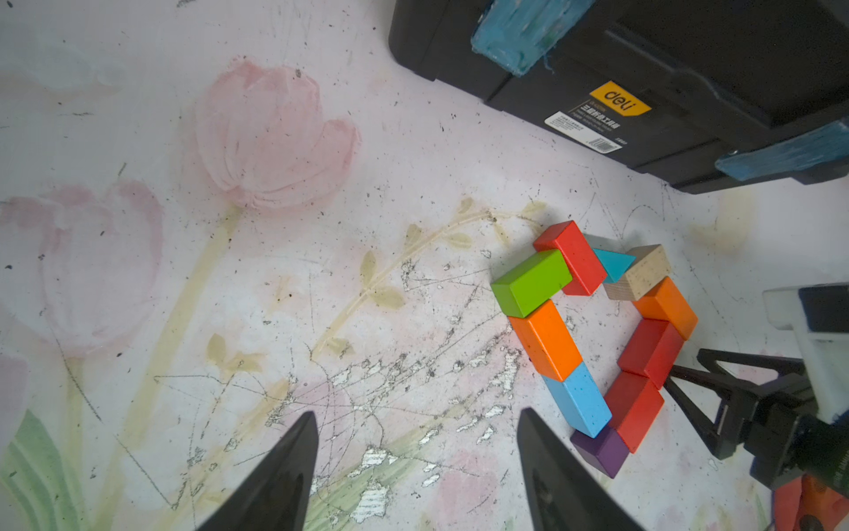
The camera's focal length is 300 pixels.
What's the real length of the orange brick near (541,330), longest dimension?
=> 6.0 cm
Looking at the picture, what's the actual width of the light blue brick near (579,399)?
=> 3.7 cm
How wide is the orange brick near (541,330) from the gripper's point of view?
=> 3.8 cm
Along the viewing direction, how far away is the light blue brick near (579,399)?
=> 25.4 cm
